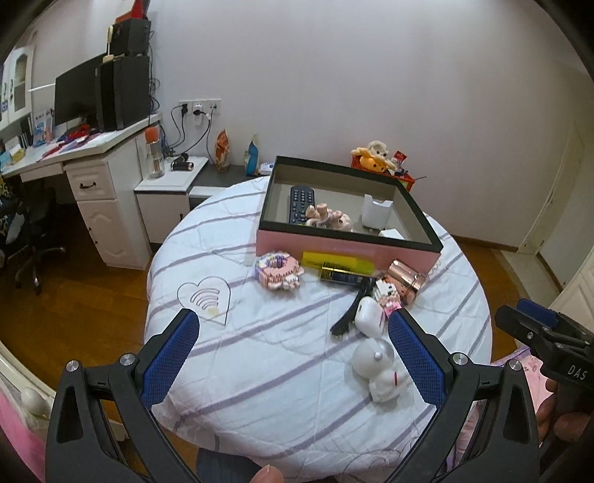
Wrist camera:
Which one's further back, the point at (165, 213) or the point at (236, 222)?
point at (165, 213)
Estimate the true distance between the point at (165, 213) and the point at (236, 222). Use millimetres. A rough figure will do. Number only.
861
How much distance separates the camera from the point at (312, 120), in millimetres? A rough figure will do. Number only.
1118
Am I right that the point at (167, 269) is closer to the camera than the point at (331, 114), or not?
yep
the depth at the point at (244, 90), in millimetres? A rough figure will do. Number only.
987
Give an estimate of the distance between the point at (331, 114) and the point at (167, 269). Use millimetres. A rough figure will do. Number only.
1174
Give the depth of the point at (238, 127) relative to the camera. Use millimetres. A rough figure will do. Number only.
1125
